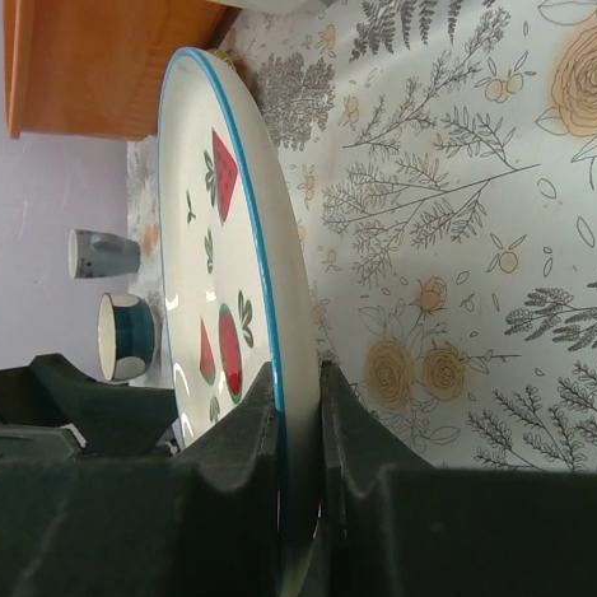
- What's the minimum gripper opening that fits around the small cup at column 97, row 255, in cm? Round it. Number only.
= 6
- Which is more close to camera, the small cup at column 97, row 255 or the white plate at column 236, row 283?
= white plate
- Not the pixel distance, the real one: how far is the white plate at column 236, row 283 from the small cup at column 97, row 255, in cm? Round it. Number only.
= 55
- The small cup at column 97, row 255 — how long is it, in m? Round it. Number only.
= 0.09
